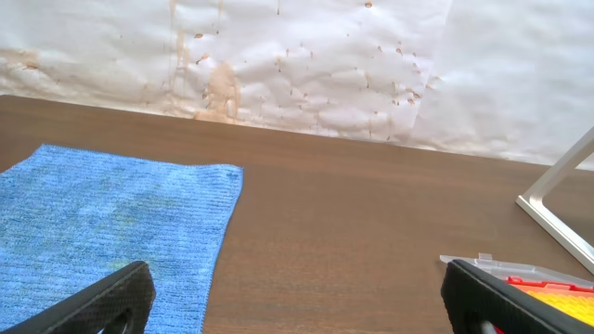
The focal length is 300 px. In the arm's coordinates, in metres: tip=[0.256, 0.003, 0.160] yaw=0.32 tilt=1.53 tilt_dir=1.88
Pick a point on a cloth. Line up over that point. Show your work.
Cloth: pixel (92, 232)
Spot straight below the gripper: below the picture
Error right in the picture ≈ -0.198 m
Error up in the picture ≈ 0.162 m
Picture right, in the arm's axes = (cos(yaw), sin(yaw)) = (cos(0.32), sin(0.32)) = (0.949, 0.315)
Picture up, in the arm's axes = (-sin(yaw), cos(yaw)) = (-0.315, 0.949)
Move = error right · picture right + error up · picture up = -0.198 · (0.949, 0.315) + 0.162 · (-0.315, 0.949) = (-0.239, 0.091) m
Goal = tip + move = (0.256, 0.003) + (-0.239, 0.091) = (0.017, 0.094) m
Length of the move = √((-0.239)² + 0.091²) = 0.256 m
Lined up already (within 0.02 m)? 0.256 ≥ 0.02, so no
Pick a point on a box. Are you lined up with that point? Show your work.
Box: pixel (534, 286)
Spot straight below the gripper: below the picture
Error right in the picture ≈ 0.224 m
Error up in the picture ≈ 0.125 m
Picture right, in the arm's axes = (cos(yaw), sin(yaw)) = (cos(0.32), sin(0.32)) = (0.949, 0.315)
Picture up, in the arm's axes = (-sin(yaw), cos(yaw)) = (-0.315, 0.949)
Move = error right · picture right + error up · picture up = 0.224 · (0.949, 0.315) + 0.125 · (-0.315, 0.949) = (0.173, 0.189) m
Goal = tip + move = (0.256, 0.003) + (0.173, 0.189) = (0.429, 0.192) m
Length of the move = √(0.173² + 0.189²) = 0.256 m
Lined up (within 0.02 m)? 0.256 ≥ 0.02, so no
